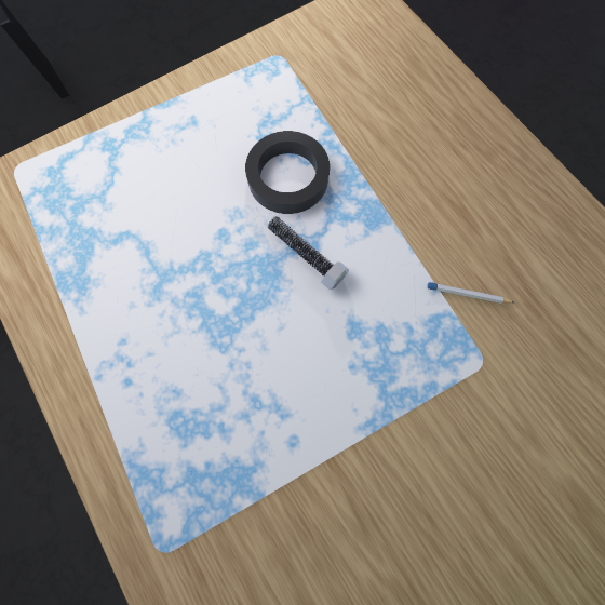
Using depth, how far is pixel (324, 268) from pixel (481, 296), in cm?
19

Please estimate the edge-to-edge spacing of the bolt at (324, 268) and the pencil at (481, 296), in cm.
10

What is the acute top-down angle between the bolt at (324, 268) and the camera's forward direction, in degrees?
47

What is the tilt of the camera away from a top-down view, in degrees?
14

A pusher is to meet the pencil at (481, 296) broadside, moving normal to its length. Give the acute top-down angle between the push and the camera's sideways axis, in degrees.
77

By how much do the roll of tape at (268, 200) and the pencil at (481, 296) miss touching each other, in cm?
18

